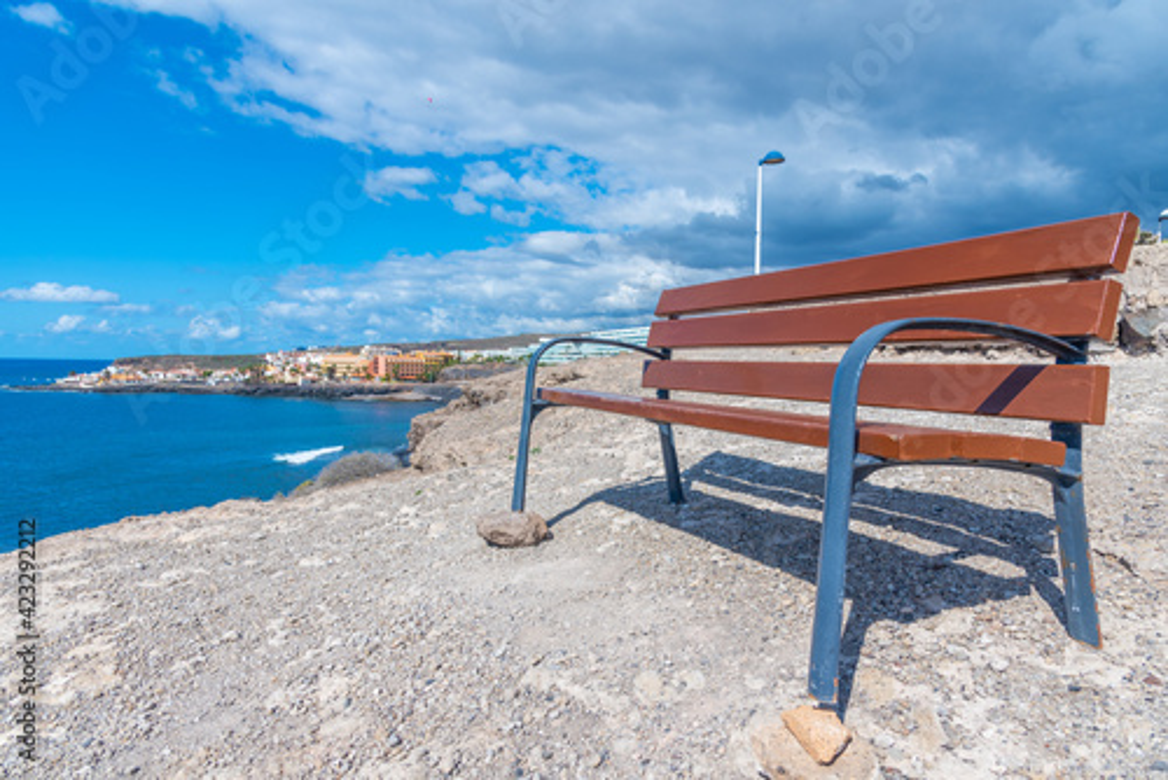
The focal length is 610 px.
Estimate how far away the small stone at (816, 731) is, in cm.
161.4
